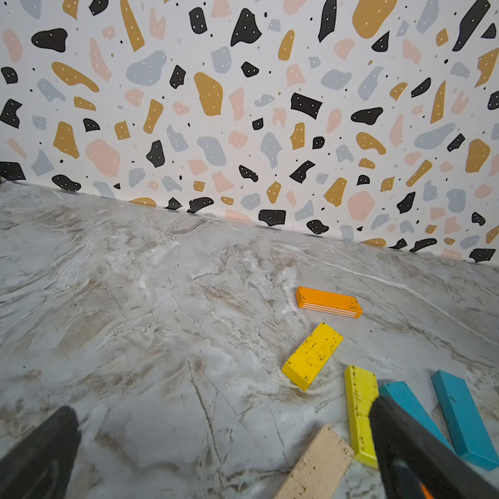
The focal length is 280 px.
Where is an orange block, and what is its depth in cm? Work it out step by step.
Position in the image: (311, 298)
Endpoints: (295, 296), (361, 308)
Span in pixels = √((361 - 295)² + (308 - 296)²) = 67 px
Physical span ≈ 9.1 cm
Depth = focal length × physical span / span in pixels = 280 × 9.1 / 67 = 38.0 cm
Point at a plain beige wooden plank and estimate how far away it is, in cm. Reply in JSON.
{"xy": [319, 470], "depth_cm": 22.2}
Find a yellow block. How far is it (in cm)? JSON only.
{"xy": [311, 356], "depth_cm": 30.4}
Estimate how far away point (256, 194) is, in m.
0.540
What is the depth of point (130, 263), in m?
0.382
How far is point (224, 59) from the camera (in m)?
0.418
